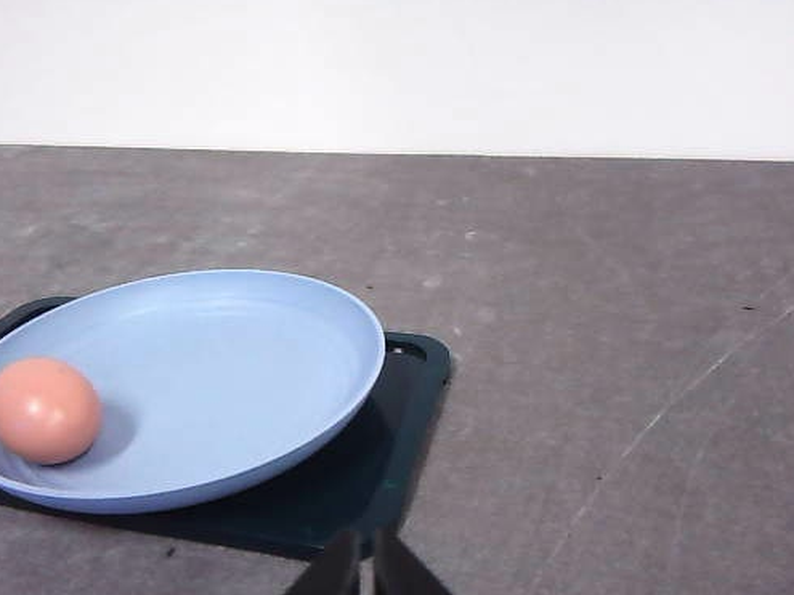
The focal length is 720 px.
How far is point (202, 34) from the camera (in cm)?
70.1
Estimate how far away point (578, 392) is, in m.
0.364
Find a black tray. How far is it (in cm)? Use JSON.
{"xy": [355, 485], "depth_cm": 30.6}
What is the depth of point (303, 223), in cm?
57.2
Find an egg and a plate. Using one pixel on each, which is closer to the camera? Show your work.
Egg: at (45, 409), depth ≈ 30.0 cm
Plate: at (226, 372), depth ≈ 37.6 cm
Comparison: 30.0 < 37.6
Answer: egg
